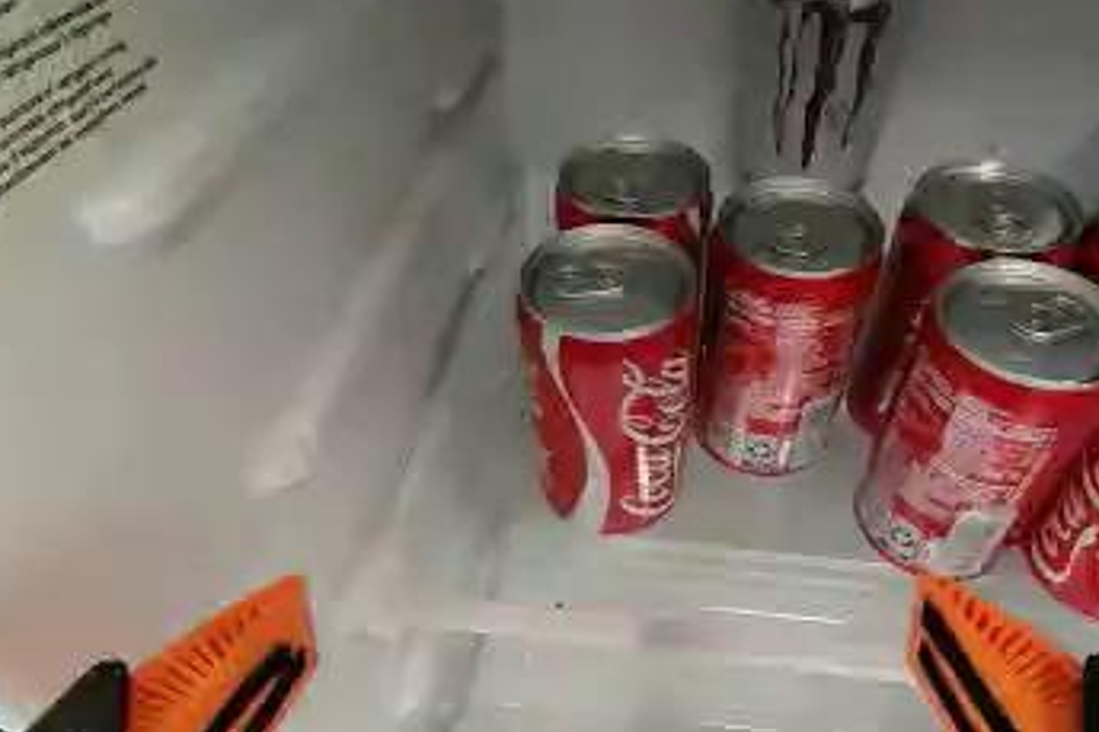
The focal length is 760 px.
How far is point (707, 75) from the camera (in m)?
0.386
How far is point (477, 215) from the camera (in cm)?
37.4
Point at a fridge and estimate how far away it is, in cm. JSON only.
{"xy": [49, 202], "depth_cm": 13.6}
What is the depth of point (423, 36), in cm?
29.0
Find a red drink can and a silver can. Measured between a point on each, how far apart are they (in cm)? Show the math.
Red drink can: at (611, 292), depth ≈ 22.6 cm
Silver can: at (832, 11), depth ≈ 29.9 cm
Difference in the image plane ≈ 15.2 cm
Depth difference = 29.9 - 22.6 = 7.3 cm
Straight-line distance = √(difference in the image plane² + depth difference²) = √(15.2² + 7.3²) = 16.9 cm
